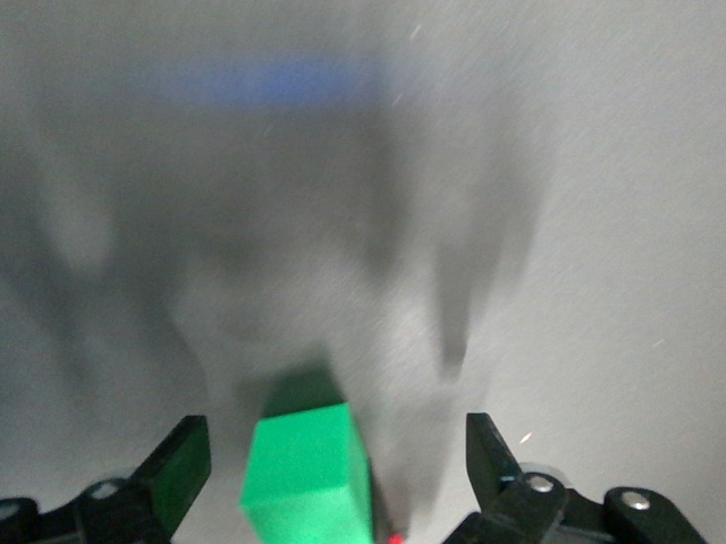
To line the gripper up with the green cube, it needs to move 0.7 centimeters to the left.
